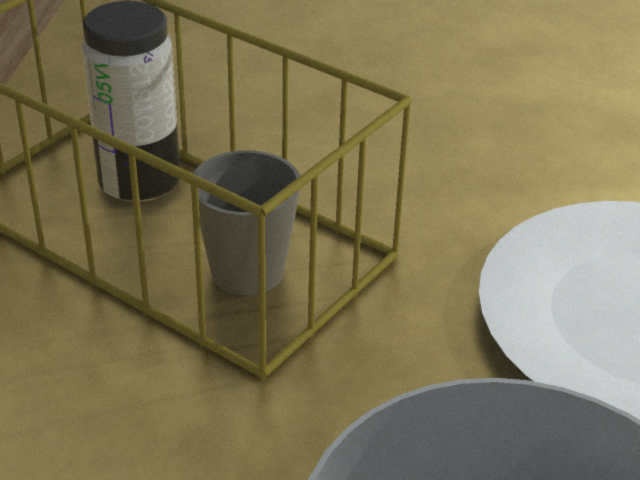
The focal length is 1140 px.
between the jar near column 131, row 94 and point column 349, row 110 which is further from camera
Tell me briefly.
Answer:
Looks like point column 349, row 110.
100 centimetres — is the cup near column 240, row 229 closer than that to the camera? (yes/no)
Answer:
yes
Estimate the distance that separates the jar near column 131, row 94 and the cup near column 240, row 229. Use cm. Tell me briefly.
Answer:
Best guess: 14.3 centimetres.
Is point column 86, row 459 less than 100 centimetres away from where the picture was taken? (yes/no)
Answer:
yes
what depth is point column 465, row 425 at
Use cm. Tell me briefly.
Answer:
Around 59.4 centimetres.
